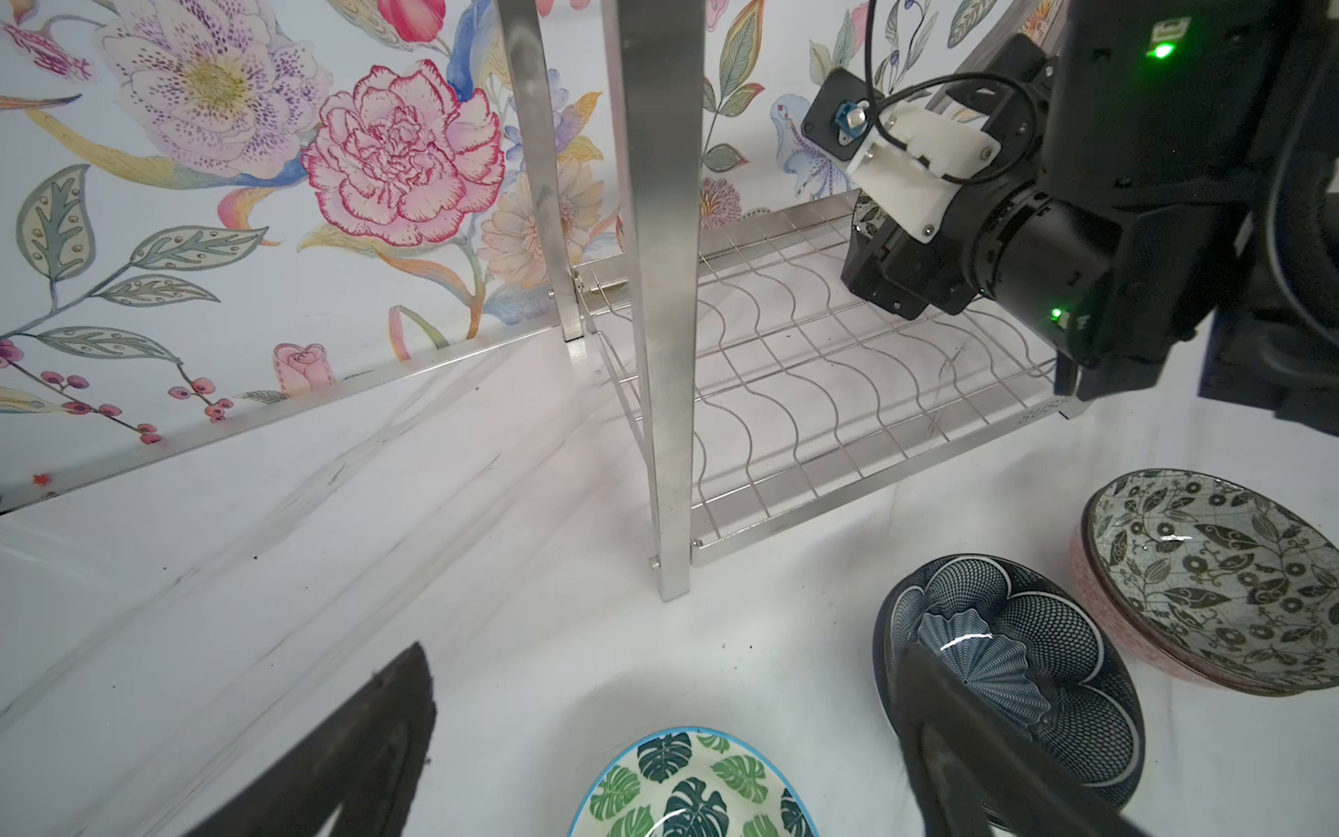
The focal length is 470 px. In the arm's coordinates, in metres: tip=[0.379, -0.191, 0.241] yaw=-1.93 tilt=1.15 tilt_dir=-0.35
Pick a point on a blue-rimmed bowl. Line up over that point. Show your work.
Blue-rimmed bowl: at (690, 782)
Spot straight below the gripper: (669, 767)
Error right in the image ≈ 0.011 m
Error up in the image ≈ -0.006 m
Image right, in the arm's axes = (cos(yaw), sin(yaw)) = (cos(-1.93), sin(-1.93)) = (-0.352, -0.936)
Image up, in the arm's axes = (-sin(yaw), cos(yaw)) = (0.936, -0.352)
Move = error right * image right + error up * image up = 0.011 * (-0.352, -0.936) + (-0.006) * (0.936, -0.352) = (-0.009, -0.008) m
Goal = tip + move = (0.379, -0.191) + (-0.009, -0.008) = (0.370, -0.199) m
Length of the move = sqrt((-0.009)^2 + (-0.008)^2) = 0.012 m
Lined up already (within 0.02 m)? 0.012 < 0.02, so yes
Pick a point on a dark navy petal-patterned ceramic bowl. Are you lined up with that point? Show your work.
Dark navy petal-patterned ceramic bowl: at (1001, 626)
Spot straight below the gripper: (669, 767)
Error right in the image ≈ 0.198 m
Error up in the image ≈ 0.061 m
Image right, in the arm's axes = (cos(yaw), sin(yaw)) = (cos(-1.93), sin(-1.93)) = (-0.352, -0.936)
Image up, in the arm's axes = (-sin(yaw), cos(yaw)) = (0.936, -0.352)
Move = error right * image right + error up * image up = 0.198 * (-0.352, -0.936) + 0.061 * (0.936, -0.352) = (-0.013, -0.207) m
Goal = tip + move = (0.379, -0.191) + (-0.013, -0.207) = (0.366, -0.398) m
Length of the move = sqrt((-0.013)^2 + (-0.207)^2) = 0.207 m
Lined up (within 0.02 m)? 0.207 >= 0.02, so no
